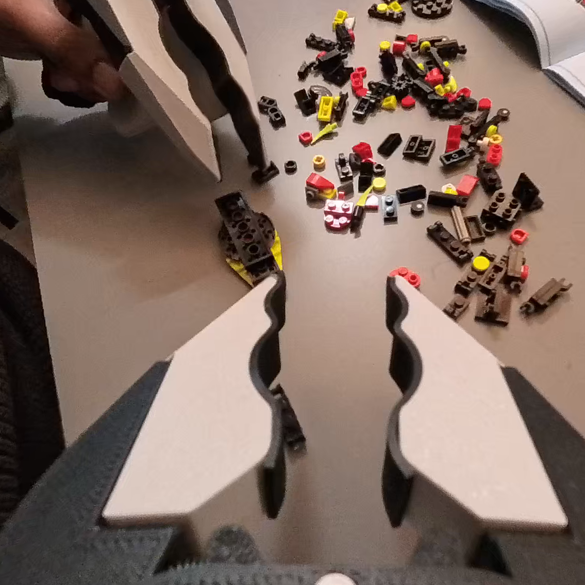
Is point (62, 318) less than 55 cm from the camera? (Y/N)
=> Y
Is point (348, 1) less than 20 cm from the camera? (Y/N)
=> N
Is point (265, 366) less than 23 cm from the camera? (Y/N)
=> Y
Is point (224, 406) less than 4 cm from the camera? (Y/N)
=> N
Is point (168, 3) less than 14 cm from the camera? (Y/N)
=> N
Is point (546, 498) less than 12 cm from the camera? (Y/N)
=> Y
